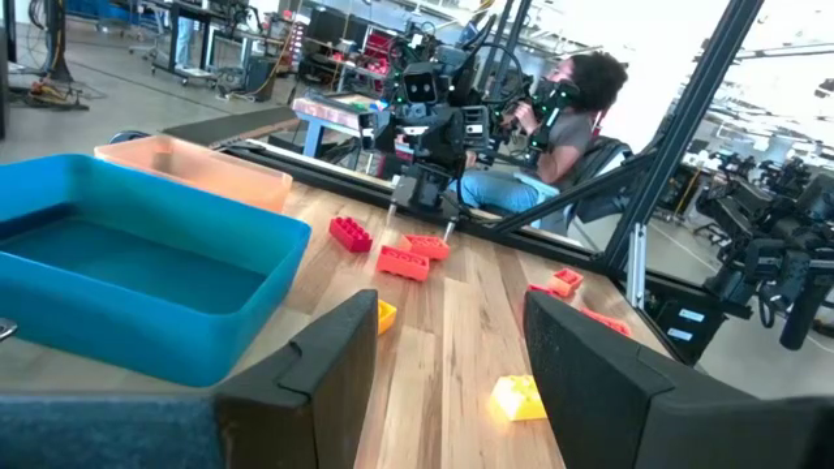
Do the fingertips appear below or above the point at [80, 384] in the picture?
Above.
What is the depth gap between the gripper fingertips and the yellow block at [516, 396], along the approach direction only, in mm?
192mm.
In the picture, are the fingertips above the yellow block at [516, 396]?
Yes.
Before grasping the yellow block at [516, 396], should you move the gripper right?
Yes.
